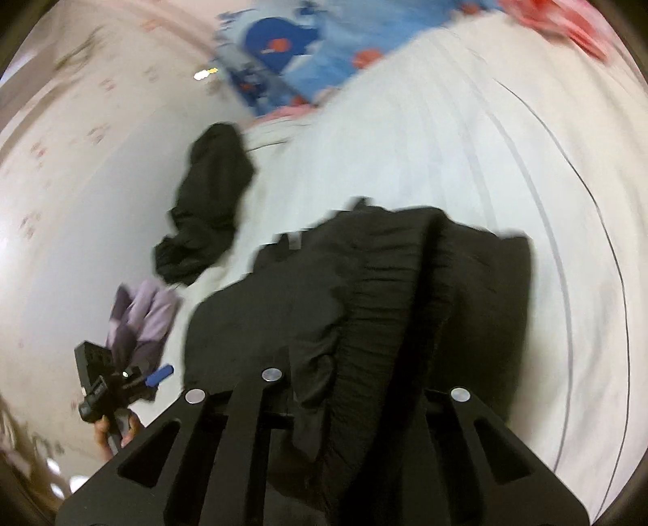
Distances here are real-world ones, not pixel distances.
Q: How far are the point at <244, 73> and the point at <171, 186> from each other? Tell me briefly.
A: Looks like 59.1 cm.
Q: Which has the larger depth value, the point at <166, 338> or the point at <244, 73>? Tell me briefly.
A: It's the point at <244, 73>.
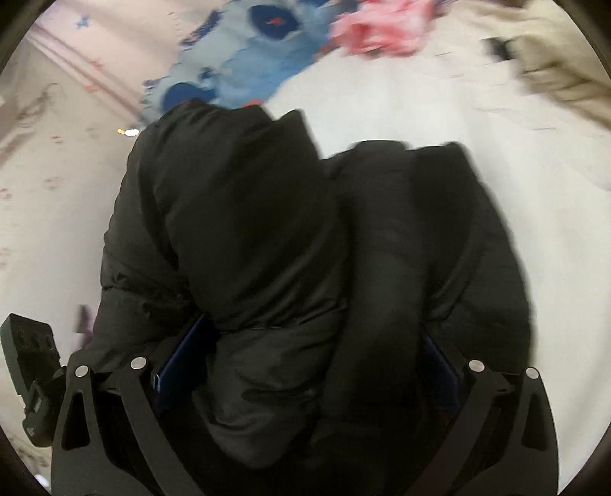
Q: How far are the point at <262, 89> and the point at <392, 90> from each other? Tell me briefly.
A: Looks like 71.2 cm.
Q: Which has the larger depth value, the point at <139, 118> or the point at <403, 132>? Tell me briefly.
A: It's the point at <139, 118>.
